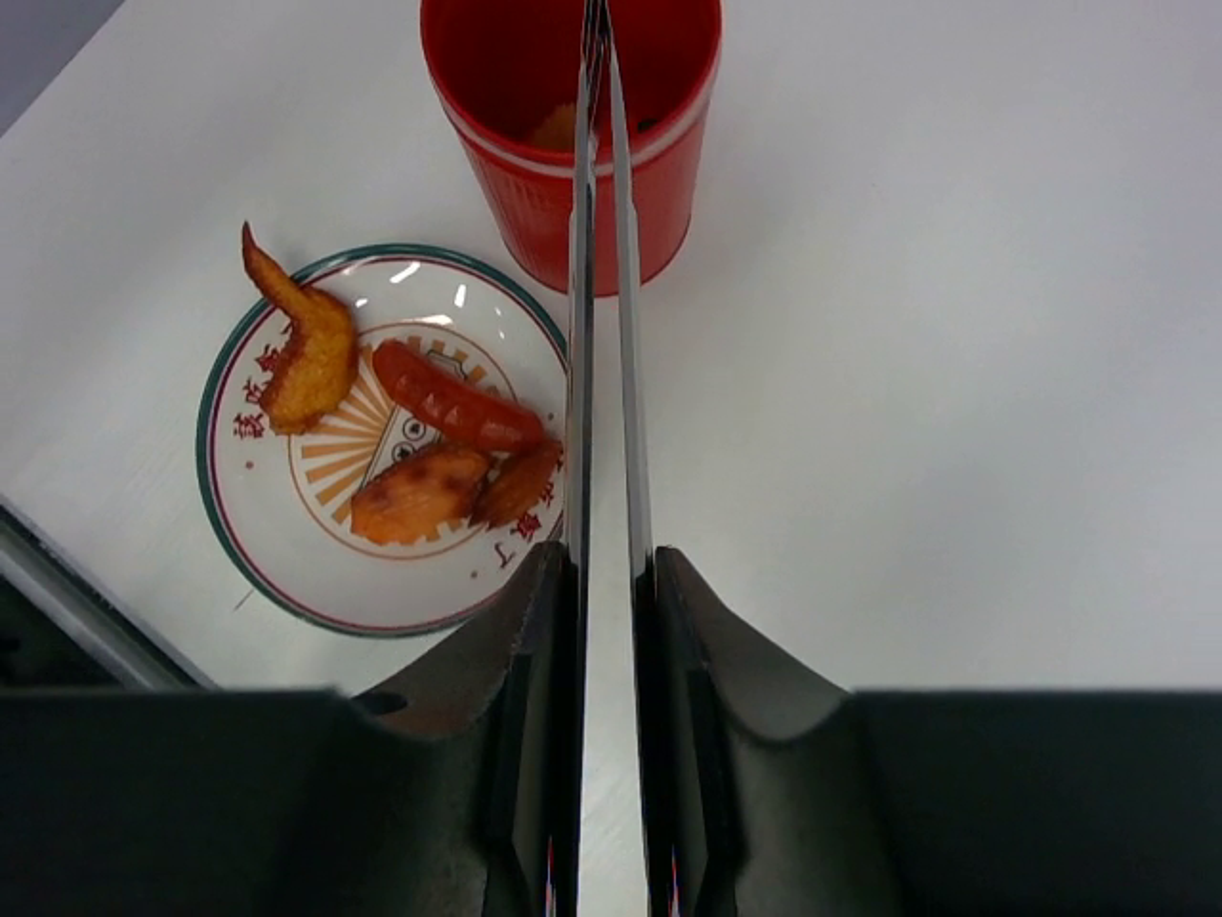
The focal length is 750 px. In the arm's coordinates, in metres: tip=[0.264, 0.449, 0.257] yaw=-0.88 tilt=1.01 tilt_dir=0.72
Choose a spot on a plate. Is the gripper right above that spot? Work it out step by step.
Plate: pixel (277, 491)
Going straight down, the gripper lands at: (637, 570)
Error right in the picture ≈ -0.186 m
Error up in the picture ≈ 0.041 m
Picture right, in the arm's axes = (cos(yaw), sin(yaw)) = (cos(-0.88), sin(-0.88)) = (0.637, -0.771)
Picture up, in the arm's axes = (-sin(yaw), cos(yaw)) = (0.771, 0.637)
Move = error right · picture right + error up · picture up = -0.186 · (0.637, -0.771) + 0.041 · (0.771, 0.637) = (-0.087, 0.170) m
Goal = tip + move = (0.264, 0.449) + (-0.087, 0.170) = (0.177, 0.619) m
Distance to move = √((-0.087)² + 0.170²) = 0.191 m
Lined up (within 0.02 m)? 0.191 ≥ 0.02, so no
